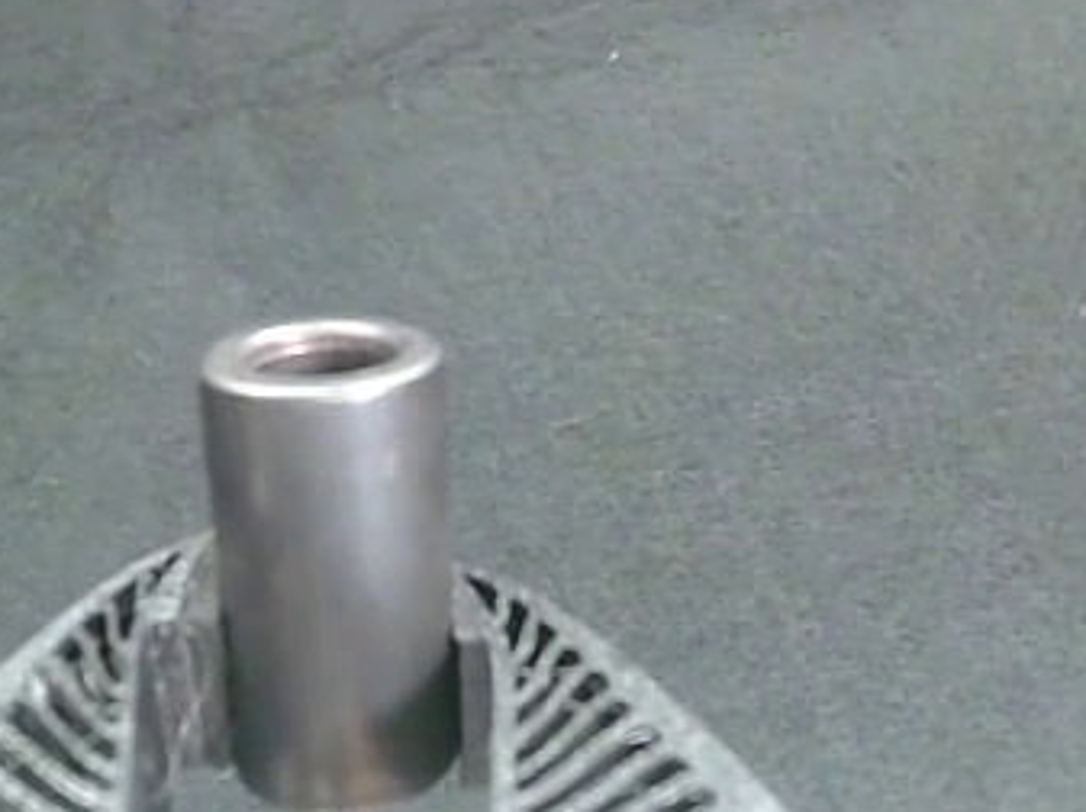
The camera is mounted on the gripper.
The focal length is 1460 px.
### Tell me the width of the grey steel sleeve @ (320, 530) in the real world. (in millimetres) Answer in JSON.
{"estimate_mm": 19}

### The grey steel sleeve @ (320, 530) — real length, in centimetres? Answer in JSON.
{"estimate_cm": 3.9}

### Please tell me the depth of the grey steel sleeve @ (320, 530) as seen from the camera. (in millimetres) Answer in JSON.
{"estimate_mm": 110}

